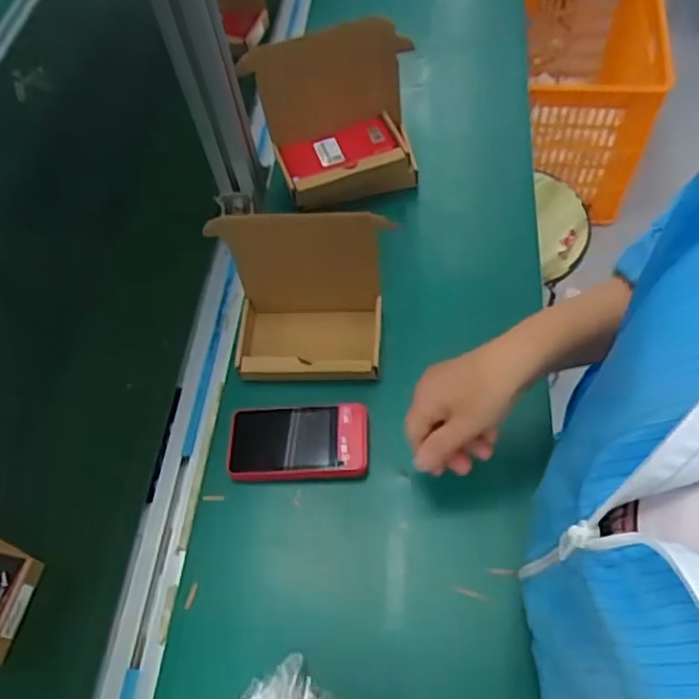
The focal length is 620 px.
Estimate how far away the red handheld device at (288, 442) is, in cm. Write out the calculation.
Edges: (228, 446), (368, 440)
Actual size ≈ 12.1 cm
Size in the image = sqrt((368 - 228)^2 + (446 - 440)^2) = 140 px
Distance = focal length * actual size / size in the image = 620 * 12.1 / 140 = 53.6 cm
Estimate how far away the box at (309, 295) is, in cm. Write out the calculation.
Edges: (203, 226), (393, 225)
Actual size ≈ 16.9 cm
Size in the image = sqrt((393 - 203)^2 + (226 - 225)^2) = 190 px
Distance = focal length * actual size / size in the image = 620 * 16.9 / 190 = 55.1 cm
